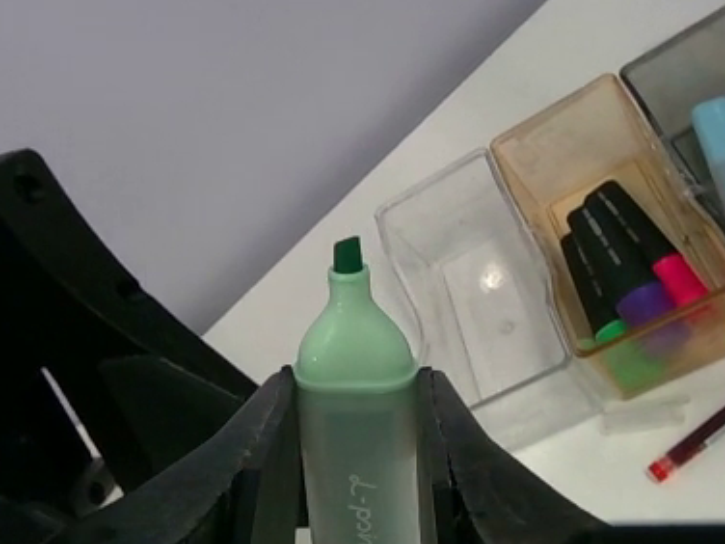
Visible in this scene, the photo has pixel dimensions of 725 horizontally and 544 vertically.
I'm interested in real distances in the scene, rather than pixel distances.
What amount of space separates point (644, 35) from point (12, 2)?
39.7 centimetres

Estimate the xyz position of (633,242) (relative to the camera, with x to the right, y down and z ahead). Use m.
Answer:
(0.145, -0.016, 0.404)

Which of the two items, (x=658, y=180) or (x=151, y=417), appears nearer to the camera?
(x=151, y=417)

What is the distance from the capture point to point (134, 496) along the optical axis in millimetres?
88

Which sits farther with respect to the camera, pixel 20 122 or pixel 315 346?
pixel 20 122

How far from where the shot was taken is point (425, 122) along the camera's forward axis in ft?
1.926

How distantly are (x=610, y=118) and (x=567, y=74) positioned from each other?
108 mm

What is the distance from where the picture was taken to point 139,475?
0.627 ft

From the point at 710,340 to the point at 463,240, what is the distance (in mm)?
179

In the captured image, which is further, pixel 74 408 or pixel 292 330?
pixel 292 330

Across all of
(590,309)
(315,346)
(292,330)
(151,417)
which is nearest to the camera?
(315,346)

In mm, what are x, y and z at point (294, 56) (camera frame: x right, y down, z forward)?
(-48, -152, 545)

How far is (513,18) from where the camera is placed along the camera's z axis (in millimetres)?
602

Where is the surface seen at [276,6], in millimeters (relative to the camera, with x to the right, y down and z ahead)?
(-57, -178, 520)

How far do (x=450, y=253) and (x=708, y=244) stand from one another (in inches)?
6.51

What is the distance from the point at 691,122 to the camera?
0.438 metres

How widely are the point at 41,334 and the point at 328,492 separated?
79 mm

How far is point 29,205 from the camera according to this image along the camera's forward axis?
0.170 m

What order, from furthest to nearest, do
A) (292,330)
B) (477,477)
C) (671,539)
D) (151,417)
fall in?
(292,330)
(151,417)
(477,477)
(671,539)

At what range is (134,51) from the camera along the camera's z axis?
0.497 metres

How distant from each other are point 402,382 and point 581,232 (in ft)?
1.022

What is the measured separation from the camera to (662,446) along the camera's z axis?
0.363 m

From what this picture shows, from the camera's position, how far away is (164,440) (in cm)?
18.1
